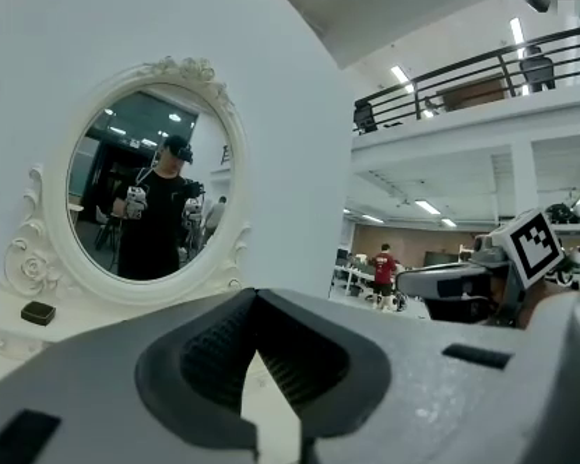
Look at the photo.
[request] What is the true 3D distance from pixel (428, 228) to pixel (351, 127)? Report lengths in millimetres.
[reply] The distance is about 6745 millimetres.
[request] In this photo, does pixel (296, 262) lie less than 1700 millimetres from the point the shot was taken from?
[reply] Yep.
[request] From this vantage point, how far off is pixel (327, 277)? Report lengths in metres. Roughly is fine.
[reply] Somewhere near 1.01 metres.
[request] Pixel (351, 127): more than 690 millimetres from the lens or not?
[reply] Yep.
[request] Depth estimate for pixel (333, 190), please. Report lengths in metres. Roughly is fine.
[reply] About 0.96 metres.
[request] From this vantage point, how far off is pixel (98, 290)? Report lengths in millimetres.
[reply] Maybe 391 millimetres.
